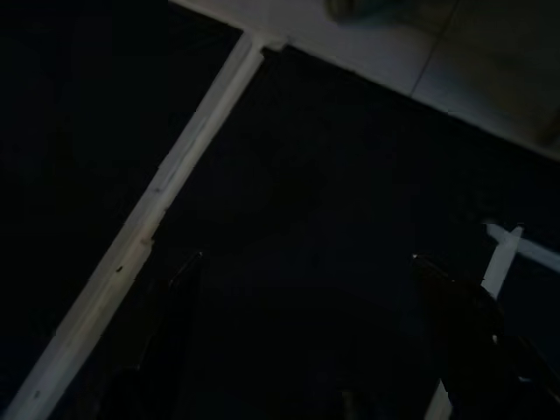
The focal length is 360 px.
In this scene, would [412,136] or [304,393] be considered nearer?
[304,393]

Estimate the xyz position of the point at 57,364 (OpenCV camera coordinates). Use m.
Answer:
(-0.236, 0.163, 0.370)

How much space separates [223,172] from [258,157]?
4.7 cm

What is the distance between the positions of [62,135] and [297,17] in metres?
0.353

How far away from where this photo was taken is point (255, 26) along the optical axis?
0.499 m

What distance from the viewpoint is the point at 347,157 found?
0.444 metres

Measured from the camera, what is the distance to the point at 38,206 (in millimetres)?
414

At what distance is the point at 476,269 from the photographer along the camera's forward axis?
0.414 metres

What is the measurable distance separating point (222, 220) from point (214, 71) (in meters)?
0.206

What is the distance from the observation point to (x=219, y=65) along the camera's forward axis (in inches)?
18.82

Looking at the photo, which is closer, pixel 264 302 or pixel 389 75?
pixel 264 302

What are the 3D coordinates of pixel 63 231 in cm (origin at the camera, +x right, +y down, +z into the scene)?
(-25.3, 2.6, 40.7)

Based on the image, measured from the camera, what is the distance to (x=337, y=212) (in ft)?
1.392

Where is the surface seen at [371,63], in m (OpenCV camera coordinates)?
(0.122, -0.201, 0.492)

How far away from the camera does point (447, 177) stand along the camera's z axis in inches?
17.50

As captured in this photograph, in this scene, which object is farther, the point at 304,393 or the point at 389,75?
the point at 389,75

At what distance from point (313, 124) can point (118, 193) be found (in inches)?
9.96

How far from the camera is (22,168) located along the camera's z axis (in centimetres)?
42.8

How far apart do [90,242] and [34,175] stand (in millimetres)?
113

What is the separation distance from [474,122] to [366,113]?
0.149 m

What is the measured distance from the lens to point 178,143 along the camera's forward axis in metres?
0.442
